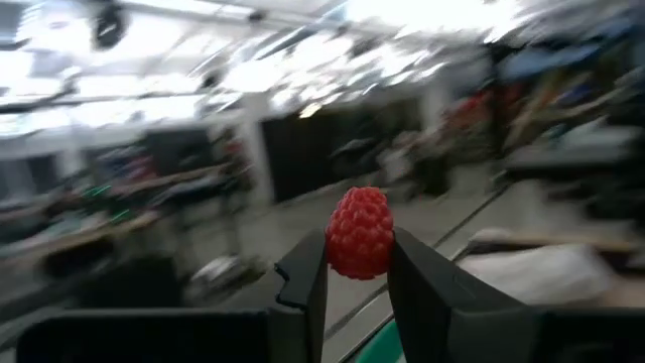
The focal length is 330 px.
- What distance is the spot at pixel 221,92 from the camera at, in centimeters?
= 424.3
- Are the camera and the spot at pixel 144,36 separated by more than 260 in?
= No
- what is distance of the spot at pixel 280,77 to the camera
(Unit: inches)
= 176.2
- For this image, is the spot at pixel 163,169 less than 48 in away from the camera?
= No
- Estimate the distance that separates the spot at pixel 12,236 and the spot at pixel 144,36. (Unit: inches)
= 101.2
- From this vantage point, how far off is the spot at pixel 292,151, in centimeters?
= 459.4
